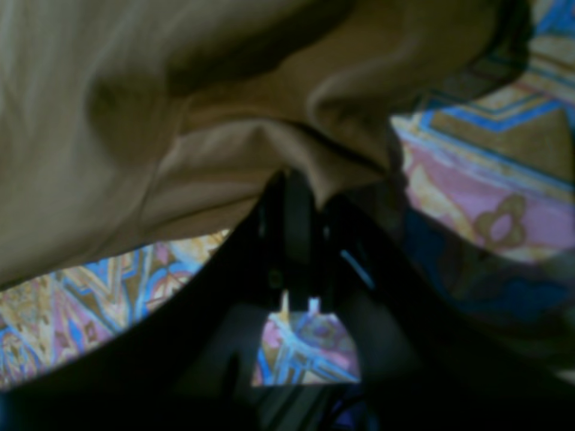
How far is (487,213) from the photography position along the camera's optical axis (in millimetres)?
90

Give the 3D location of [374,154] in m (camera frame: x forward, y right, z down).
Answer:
(0.093, 0.025, -0.018)

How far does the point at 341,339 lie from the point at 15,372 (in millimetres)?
345

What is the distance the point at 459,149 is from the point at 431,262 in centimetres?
3.5

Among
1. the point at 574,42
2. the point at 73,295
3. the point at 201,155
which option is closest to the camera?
the point at 574,42

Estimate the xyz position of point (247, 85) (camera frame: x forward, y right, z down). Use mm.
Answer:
(115, -14, -45)

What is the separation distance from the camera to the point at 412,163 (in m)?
0.097

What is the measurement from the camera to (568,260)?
3.26 inches

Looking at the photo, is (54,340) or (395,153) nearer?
(395,153)

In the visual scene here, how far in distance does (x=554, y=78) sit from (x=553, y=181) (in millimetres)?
25

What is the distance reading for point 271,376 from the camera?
0.147 meters

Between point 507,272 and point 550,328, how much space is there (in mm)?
20

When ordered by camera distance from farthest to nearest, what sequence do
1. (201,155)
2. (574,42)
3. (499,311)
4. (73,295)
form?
(73,295) → (201,155) → (499,311) → (574,42)

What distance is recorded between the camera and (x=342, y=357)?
0.125m

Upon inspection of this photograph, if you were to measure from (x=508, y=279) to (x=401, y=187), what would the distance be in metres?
0.041

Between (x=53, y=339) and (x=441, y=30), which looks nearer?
(x=441, y=30)

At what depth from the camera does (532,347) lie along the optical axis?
9.1 cm

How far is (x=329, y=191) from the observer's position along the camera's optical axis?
0.096 m

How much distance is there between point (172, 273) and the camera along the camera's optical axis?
15.6 centimetres

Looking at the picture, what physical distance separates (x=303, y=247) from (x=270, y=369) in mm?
81

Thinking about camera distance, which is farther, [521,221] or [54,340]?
[54,340]

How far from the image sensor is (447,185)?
9.4 cm

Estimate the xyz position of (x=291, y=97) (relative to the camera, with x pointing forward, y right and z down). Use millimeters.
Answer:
(106, 2, -38)
